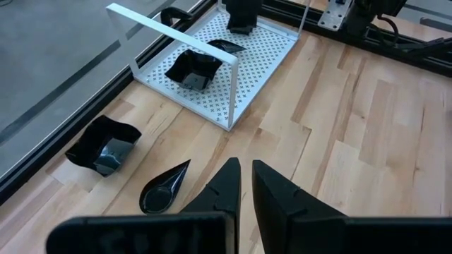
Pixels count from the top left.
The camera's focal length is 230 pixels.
Ignore everything else; how wide is the square plate located at (103, 144), in metres? Approximately 0.077 m.
What's the camera's distance to the teardrop plate located at (164, 188), in metres? I'd say 0.339 m.
At what distance from the camera does the square plate located at (103, 144) appear, in metres? I'd say 0.377 m.
Please determine how far apart the square plate located at (103, 144) and the teardrop plate located at (164, 188) are. In metres, please. 0.133 m or so.
